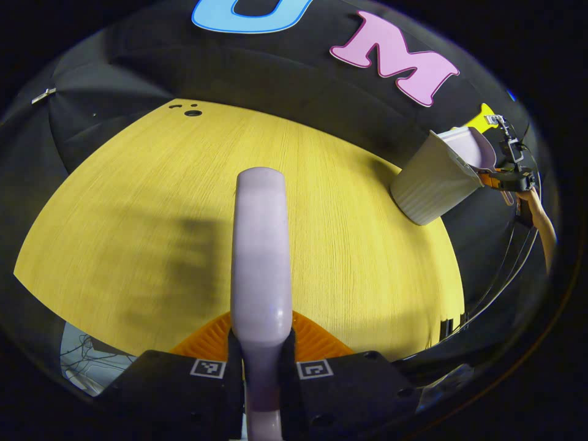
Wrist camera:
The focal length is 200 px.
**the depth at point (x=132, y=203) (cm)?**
22.6 centimetres

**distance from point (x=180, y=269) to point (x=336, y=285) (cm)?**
22.7 centimetres

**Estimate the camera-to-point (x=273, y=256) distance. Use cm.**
11.1 centimetres

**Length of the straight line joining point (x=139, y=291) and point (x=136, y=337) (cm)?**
7.0 centimetres

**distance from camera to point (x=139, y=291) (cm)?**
16.8 centimetres

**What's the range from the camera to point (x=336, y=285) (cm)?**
28.5 centimetres

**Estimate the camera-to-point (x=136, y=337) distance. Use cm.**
13.2 centimetres

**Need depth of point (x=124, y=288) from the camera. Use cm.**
16.0 centimetres

